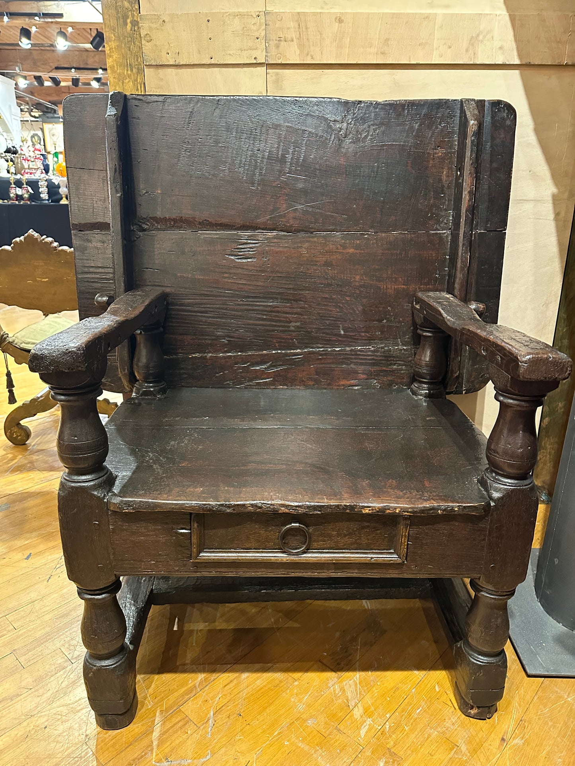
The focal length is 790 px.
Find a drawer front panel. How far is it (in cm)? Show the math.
Pixel: (299, 538)
Edge pixels: (191, 536), (406, 538)
Size in the image = √((406 − 191)² + (538 − 536)²) = 215 px
Real size ≈ 34.5 cm
Distance = focal length × real size ÷ size in the image = 790 × 34.5 ÷ 215 = 126.8 cm
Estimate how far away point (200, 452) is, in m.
1.341
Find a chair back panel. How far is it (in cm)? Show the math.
Pixel: (293, 227)
Edge pixels: (73, 220), (502, 236)
Size in the image = √((502 − 73)² + (236 − 220)²) = 429 px
Real size ≈ 87.4 cm
Distance = focal length × real size ÷ size in the image = 790 × 87.4 ÷ 429 = 160.9 cm
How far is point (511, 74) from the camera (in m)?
1.745
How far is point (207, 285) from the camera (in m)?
1.634
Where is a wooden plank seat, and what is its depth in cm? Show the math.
Pixel: (293, 452)
Edge pixels: (110, 450), (484, 456)
Size in the image = √((484 − 110)² + (456 − 450)²) = 374 px
Real size ≈ 63.9 cm
Distance = focal length × real size ÷ size in the image = 790 × 63.9 ÷ 374 = 135.0 cm
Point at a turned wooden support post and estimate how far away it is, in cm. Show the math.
Pixel: (94, 550)
Edge pixels: (73, 375), (115, 728)
Size in the image = √((115 − 73)² + (728 − 375)²) = 355 px
Real size ≈ 56.9 cm
Distance = focal length × real size ÷ size in the image = 790 × 56.9 ÷ 355 = 126.6 cm
